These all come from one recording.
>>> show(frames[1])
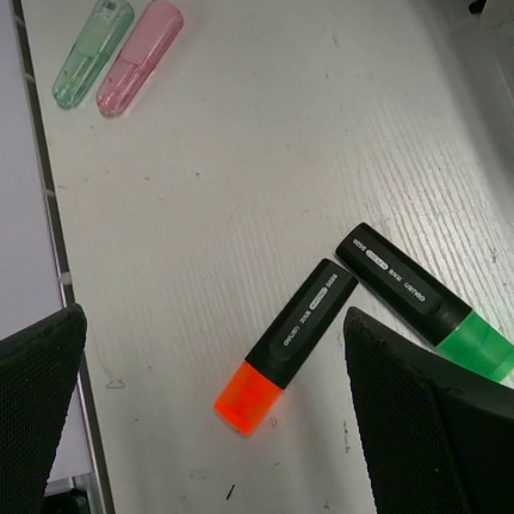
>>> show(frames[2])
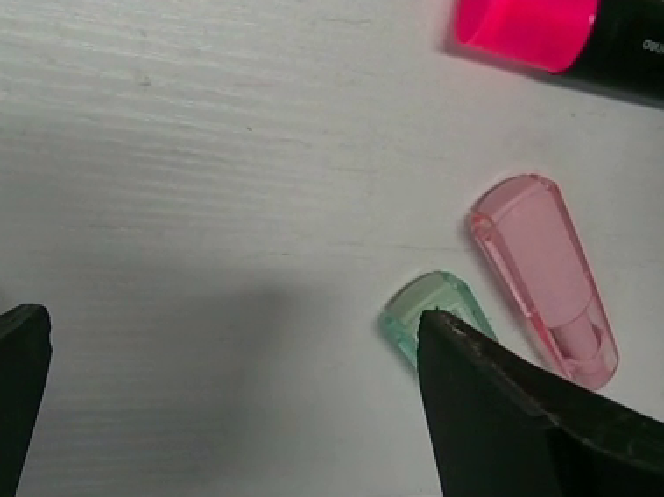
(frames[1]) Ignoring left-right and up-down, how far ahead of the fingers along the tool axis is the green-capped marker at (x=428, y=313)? about 5.1 cm
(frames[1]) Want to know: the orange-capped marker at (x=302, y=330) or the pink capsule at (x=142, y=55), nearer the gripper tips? the orange-capped marker
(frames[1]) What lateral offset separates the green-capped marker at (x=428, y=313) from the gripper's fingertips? 10.6 cm right
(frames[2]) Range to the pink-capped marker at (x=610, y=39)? about 18.3 cm
